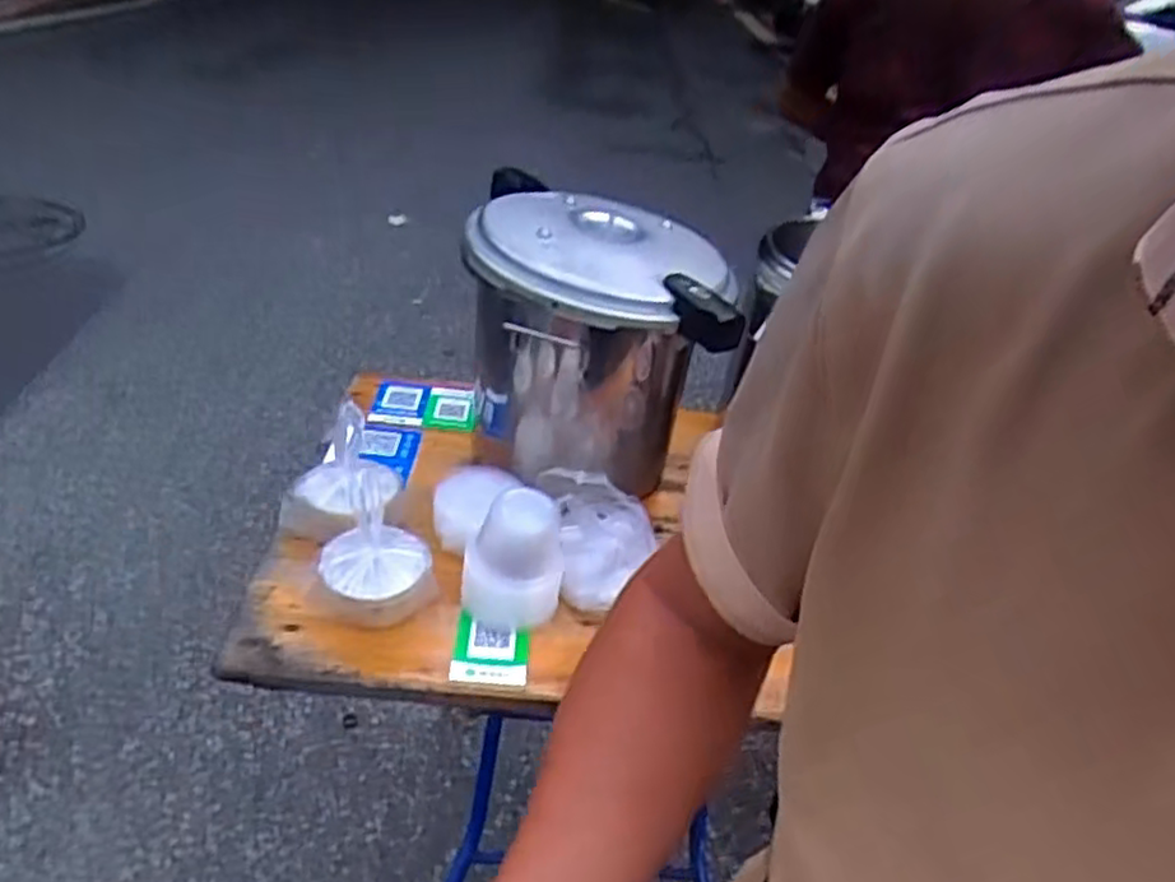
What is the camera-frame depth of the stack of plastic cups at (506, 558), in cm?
95.5
